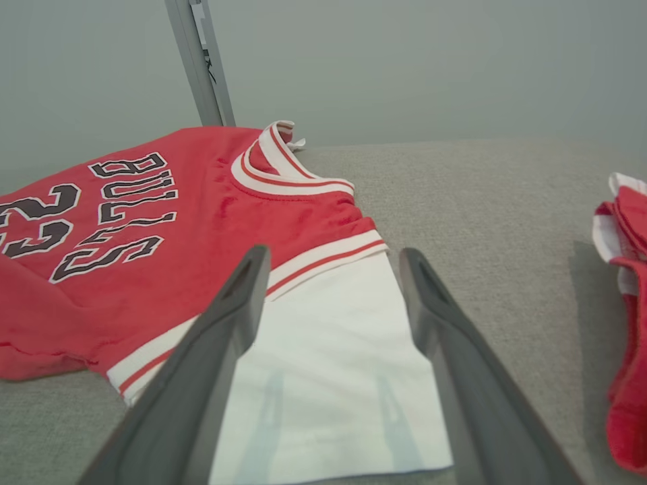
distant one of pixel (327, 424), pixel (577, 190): pixel (577, 190)
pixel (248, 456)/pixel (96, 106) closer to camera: pixel (248, 456)
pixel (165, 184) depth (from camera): 287 millimeters
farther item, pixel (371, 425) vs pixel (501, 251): pixel (501, 251)
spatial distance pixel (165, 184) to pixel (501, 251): 268 millimeters
